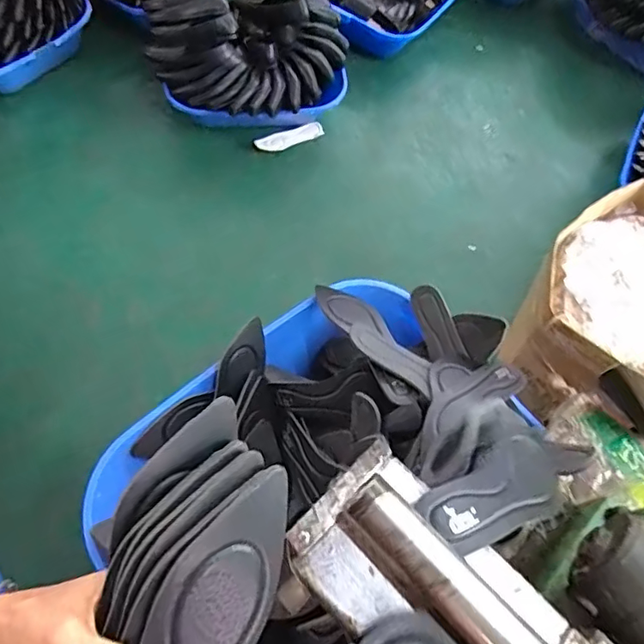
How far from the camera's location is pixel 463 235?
162.5cm

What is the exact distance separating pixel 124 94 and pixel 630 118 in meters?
1.740

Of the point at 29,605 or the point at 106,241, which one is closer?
the point at 29,605

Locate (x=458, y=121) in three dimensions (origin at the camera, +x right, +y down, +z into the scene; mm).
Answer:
(452, -673, 1760)

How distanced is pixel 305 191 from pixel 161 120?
0.504 meters

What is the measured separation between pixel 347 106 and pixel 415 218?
456 millimetres

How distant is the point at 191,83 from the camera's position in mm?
1524

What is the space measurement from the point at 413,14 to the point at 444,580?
185.8 cm

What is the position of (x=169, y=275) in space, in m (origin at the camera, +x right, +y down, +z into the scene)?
(-0.444, -0.138, 1.515)

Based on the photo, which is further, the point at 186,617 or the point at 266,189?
the point at 266,189

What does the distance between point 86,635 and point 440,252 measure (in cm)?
145.1

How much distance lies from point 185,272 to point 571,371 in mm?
1003

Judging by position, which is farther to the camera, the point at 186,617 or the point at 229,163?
the point at 229,163

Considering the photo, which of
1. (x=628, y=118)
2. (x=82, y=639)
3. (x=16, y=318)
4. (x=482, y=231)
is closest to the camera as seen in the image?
(x=82, y=639)

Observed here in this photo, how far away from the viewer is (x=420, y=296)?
2.748 feet

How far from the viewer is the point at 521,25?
1972 millimetres

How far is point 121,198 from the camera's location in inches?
61.23

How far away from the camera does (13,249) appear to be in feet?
4.977

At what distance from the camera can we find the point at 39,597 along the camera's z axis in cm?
32.6

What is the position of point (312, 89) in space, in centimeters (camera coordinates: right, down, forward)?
(-3.0, -70.2, 154.8)

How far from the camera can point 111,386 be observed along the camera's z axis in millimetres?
1440

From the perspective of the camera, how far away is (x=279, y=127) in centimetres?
169.1

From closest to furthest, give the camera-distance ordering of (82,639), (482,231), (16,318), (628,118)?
(82,639), (16,318), (482,231), (628,118)
